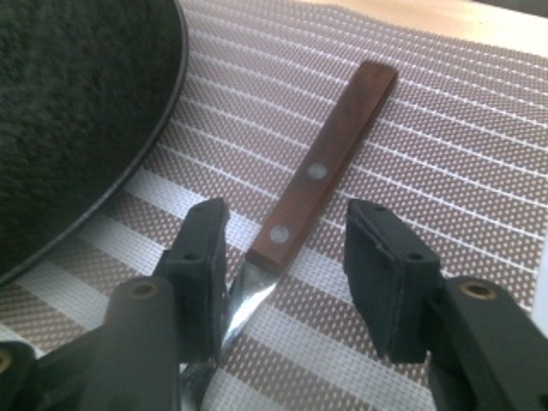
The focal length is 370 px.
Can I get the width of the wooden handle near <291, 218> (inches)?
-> 0.5 inches
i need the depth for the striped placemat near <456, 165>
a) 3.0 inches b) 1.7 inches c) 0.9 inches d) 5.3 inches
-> d
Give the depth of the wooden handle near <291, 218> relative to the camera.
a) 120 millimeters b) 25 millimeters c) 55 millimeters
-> a
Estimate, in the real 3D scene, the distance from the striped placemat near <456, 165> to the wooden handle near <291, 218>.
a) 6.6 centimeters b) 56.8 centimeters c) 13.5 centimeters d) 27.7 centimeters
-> a
